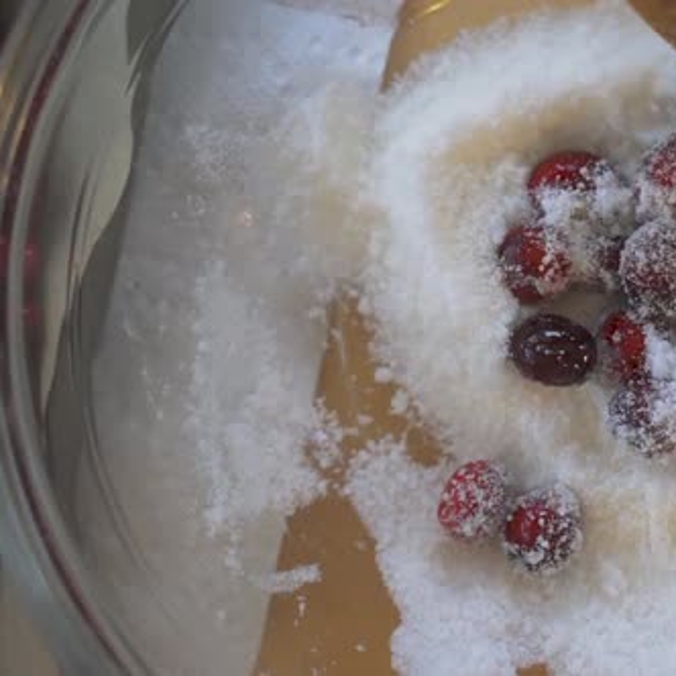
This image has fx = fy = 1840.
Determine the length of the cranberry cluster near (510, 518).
26 mm
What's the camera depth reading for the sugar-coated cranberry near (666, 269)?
310 mm
